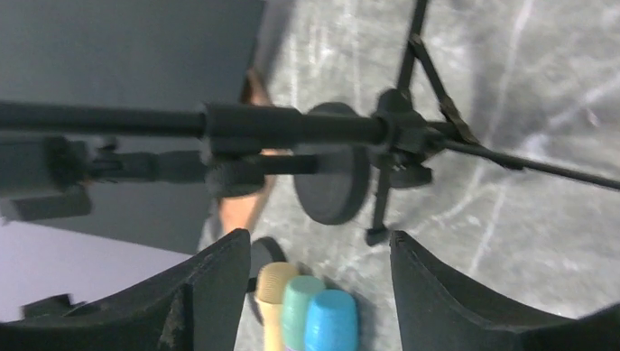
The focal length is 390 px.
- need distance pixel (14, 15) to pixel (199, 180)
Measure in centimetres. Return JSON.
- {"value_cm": 29.0}
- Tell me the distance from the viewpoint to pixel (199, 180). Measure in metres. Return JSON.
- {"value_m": 0.296}
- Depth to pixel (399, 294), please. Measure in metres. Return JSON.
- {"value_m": 0.118}
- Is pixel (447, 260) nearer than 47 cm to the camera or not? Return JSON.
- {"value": true}
